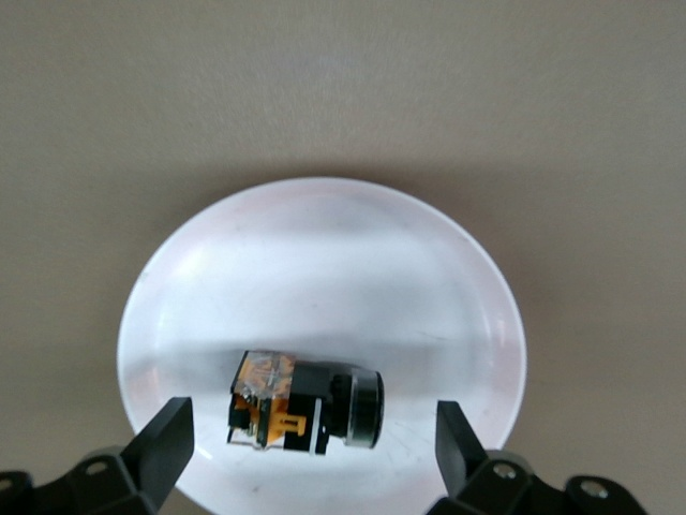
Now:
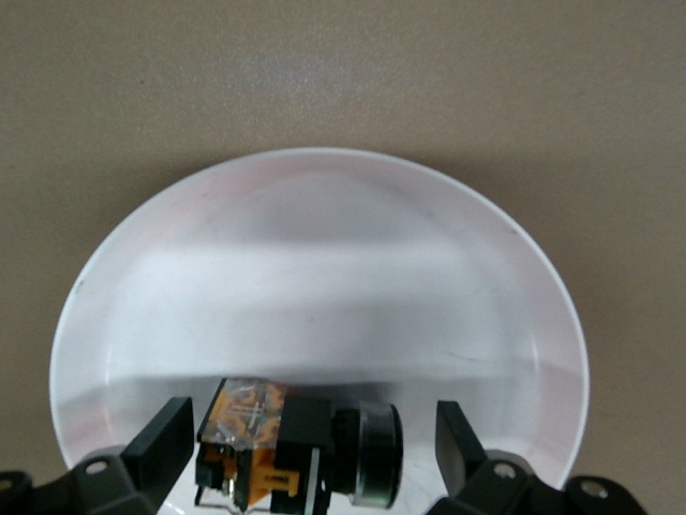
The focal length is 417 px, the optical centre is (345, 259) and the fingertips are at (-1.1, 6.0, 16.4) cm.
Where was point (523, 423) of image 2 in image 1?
[479, 386]
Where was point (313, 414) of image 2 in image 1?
[316, 377]
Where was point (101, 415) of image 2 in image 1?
[152, 376]
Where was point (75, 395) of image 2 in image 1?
[135, 360]
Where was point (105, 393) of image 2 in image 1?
[156, 359]
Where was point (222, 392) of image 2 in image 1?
[246, 360]
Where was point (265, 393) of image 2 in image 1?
[279, 361]
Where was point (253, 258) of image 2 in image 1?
[271, 257]
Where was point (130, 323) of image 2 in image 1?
[176, 306]
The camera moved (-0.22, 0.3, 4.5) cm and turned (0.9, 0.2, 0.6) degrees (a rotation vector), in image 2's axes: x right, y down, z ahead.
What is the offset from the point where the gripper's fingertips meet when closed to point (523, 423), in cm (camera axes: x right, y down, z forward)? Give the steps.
In image 1: (479, 386)
Lens distortion: small
Corrected for the turn = (479, 386) rotated by (-0.9, -0.2, -0.6) degrees = (479, 392)
Parallax in x = 479 - 523 = -44 px
Pixels from centre = 479 - 345 = 134 px
Depth = (focal length × move right - pixels from centre × move ahead) / parallax = (417 × (-0.22) - 134 × 4.5) / (-44) = (-91.74 - 603) / (-44) = -694.74 / (-44) = 15.8 cm
Right of the camera = (x - centre x) × depth / focal length = (523 - 345) × 15.8 / 417 = 6.7 cm
Down from the camera = (y - centre y) × depth / focal length = (423 - 259) × 15.8 / 417 = 6.2 cm
From the fingertips = (right, down, depth) - fingertips = (6.7, 6.2, 15.8) - (-1.1, 6.0, 16.4) = (7.8, 0.2, -0.6) cm
Is that point where the fingertips would close? no
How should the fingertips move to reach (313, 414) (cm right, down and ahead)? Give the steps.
In image 1: (316, 377)
Lens distortion: small
Corrected for the turn = (316, 377) rotated by (-0.9, -0.2, -0.6) degrees = (316, 384)
Parallax in y = 384 - 414 = -30 px
Pixels from centre = 384 - 259 = 125 px
Depth = (focal length × move down - pixels from centre × move ahead) / parallax = (417 × 0.3 - 125 × 4.5) / (-30) = (125.1 - 562.5) / (-30) = -437.4 / (-30) = 14.6 cm
Right of the camera = (x - centre x) × depth / focal length = (313 - 345) × 14.6 / 417 = -1.1 cm
Down from the camera = (y - centre y) × depth / focal length = (414 - 259) × 14.6 / 417 = 5.4 cm
From the fingertips = (right, down, depth) - fingertips = (-1.1, 5.4, 14.6) - (-1.1, 6.0, 16.4) = (0.0, -0.6, -1.8) cm
Is that point where the fingertips would close? yes
